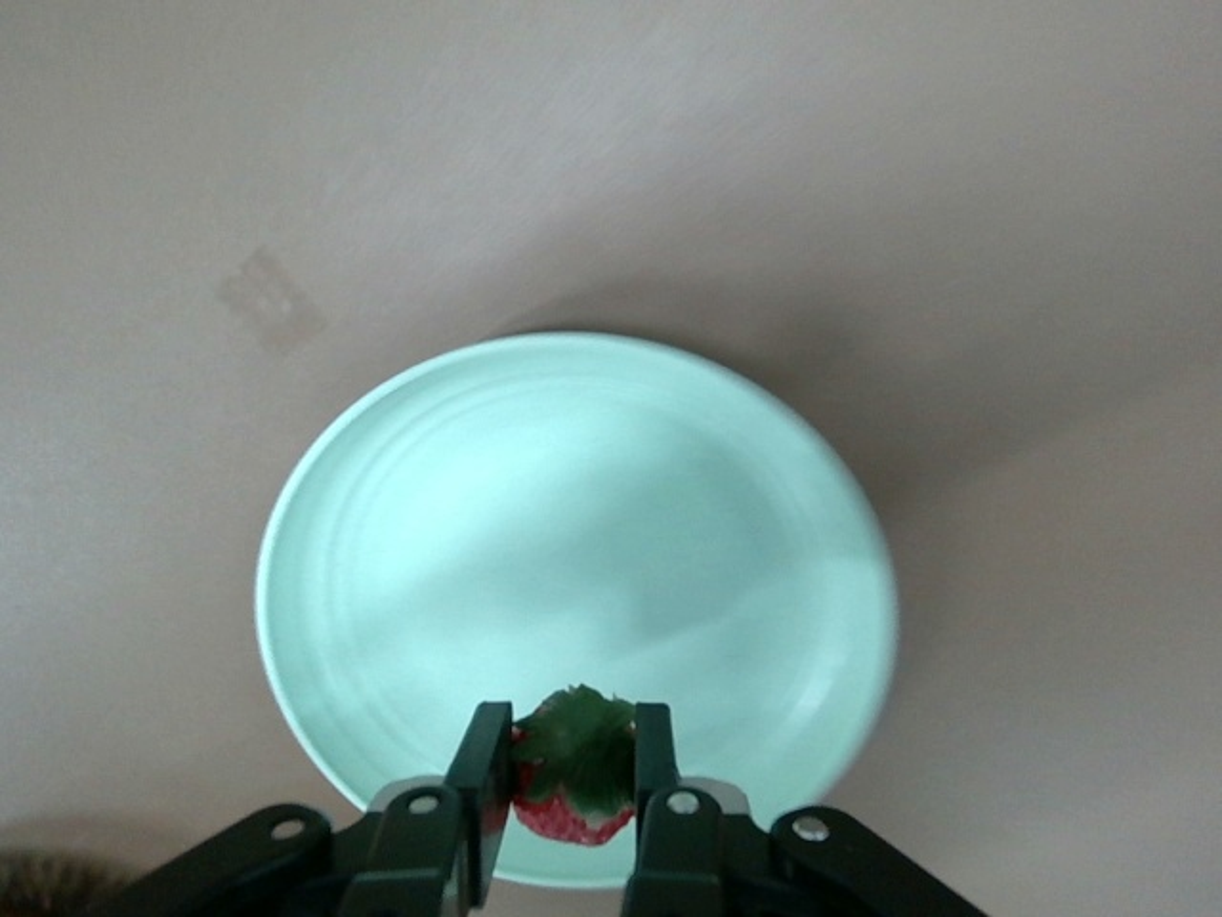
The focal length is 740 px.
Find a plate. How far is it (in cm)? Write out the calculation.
Position in the image: (541, 514)
Edge pixels: (259, 560), (893, 590)
Apparent size = √((893 - 259)² + (590 - 560)²) = 635 px
Real size ≈ 19.6 cm
Distance from the camera = focal length · real size / apparent size = 740 · 19.6 / 635 = 22.8 cm
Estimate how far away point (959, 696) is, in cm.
26.6
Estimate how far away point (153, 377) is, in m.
0.237
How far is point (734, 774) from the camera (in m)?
0.259
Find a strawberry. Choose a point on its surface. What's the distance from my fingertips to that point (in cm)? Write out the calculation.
Where the fingertips would meet: at (570, 746), depth ≈ 16.4 cm
Strawberry: at (575, 746), depth ≈ 15.0 cm
Ahead = object depth - fingertip depth = 15.0 - 16.4 = -1.4 cm
Right of the fingertips ≈ 0.2 cm
Down from the fingertips ≈ -0.6 cm
Straight-line distance = √(ahead² + right² + down²) = √((-1.4)² + 0.2² + (-0.6)²) = 1.5 cm
